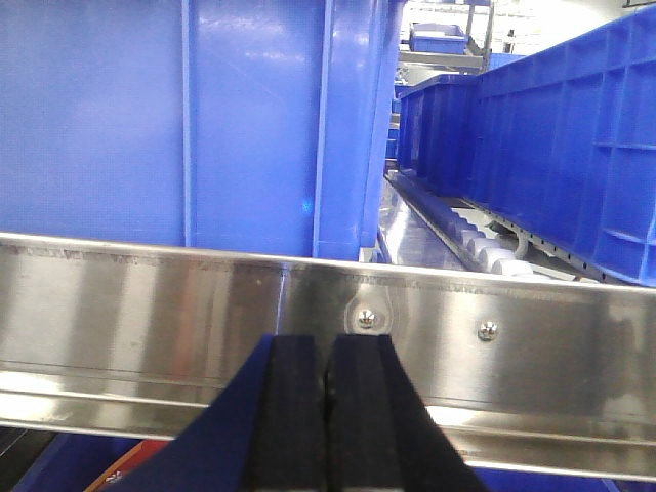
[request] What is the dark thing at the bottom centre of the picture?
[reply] It looks like the dark fingers of the gripper.
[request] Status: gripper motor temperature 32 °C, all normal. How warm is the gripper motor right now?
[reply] The gripper motor is at 32 °C.
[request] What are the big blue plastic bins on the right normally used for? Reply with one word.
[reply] Storage
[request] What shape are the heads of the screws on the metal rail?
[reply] The screw heads are round.
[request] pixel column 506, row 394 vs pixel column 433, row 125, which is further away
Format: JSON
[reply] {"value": "pixel column 433, row 125"}
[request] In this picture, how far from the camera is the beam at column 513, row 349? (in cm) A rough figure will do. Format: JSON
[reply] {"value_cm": 24}
